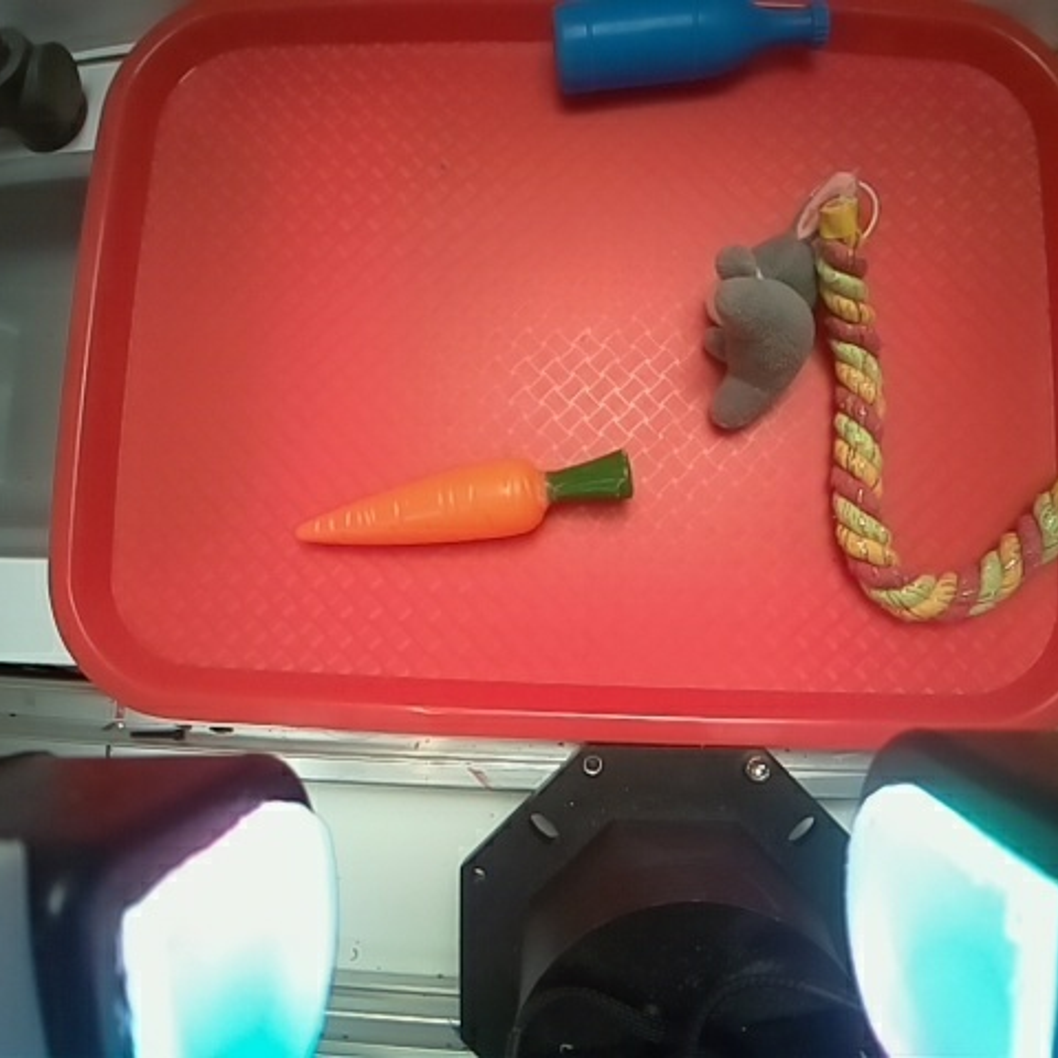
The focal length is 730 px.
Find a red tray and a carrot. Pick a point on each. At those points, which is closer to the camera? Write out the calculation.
Red tray: at (336, 267), depth ≈ 29.4 cm
Carrot: at (461, 503), depth ≈ 26.7 cm
Compare the depths: 26.7 < 29.4
Answer: carrot
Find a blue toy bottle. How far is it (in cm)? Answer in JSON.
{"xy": [679, 40], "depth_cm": 26.9}
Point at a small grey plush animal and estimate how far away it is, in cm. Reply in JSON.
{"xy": [759, 333], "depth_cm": 24.3}
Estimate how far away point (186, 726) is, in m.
0.29
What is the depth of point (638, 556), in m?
0.28
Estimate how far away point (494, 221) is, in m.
0.29
